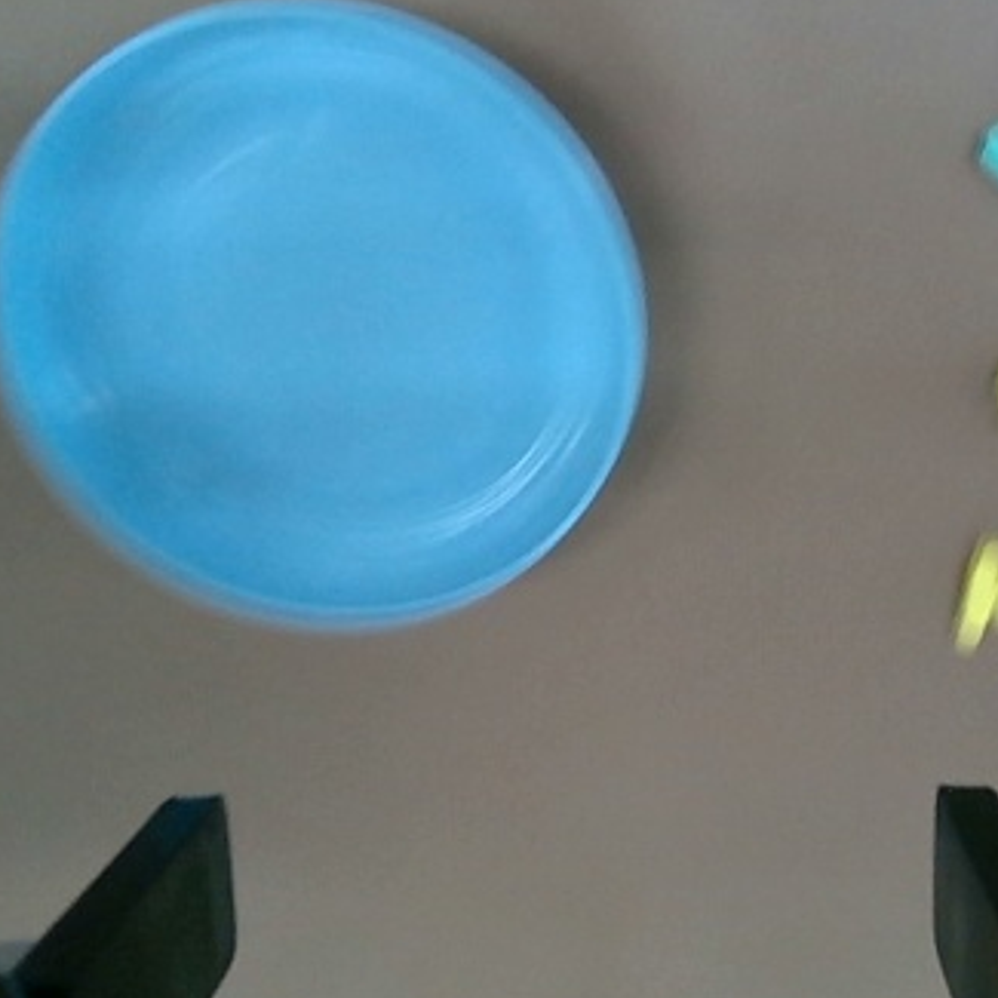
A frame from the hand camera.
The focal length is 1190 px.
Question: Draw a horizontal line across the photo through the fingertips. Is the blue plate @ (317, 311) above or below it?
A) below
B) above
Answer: B) above

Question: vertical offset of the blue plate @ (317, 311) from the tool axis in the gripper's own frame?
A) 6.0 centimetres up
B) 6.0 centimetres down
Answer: A) 6.0 centimetres up

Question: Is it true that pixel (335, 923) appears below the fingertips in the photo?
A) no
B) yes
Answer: B) yes

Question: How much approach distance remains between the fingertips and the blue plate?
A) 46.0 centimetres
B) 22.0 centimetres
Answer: B) 22.0 centimetres

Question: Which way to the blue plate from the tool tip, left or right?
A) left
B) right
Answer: A) left

